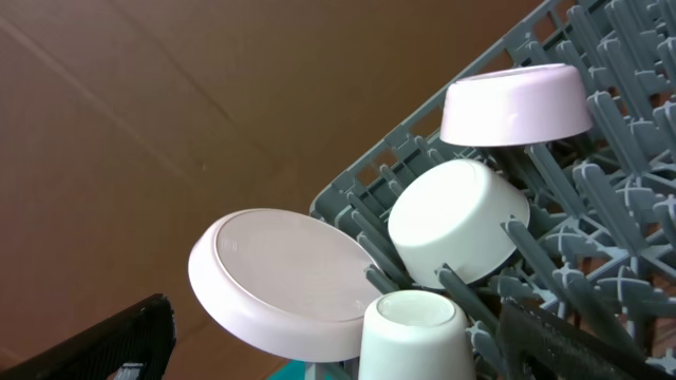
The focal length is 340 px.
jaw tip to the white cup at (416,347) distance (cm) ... 9.5
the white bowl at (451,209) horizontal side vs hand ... right
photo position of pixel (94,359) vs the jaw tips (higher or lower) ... lower
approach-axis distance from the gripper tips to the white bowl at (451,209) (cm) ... 15.4
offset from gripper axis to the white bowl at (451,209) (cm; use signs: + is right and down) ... (8.6, 4.9)
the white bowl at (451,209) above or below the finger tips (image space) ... above
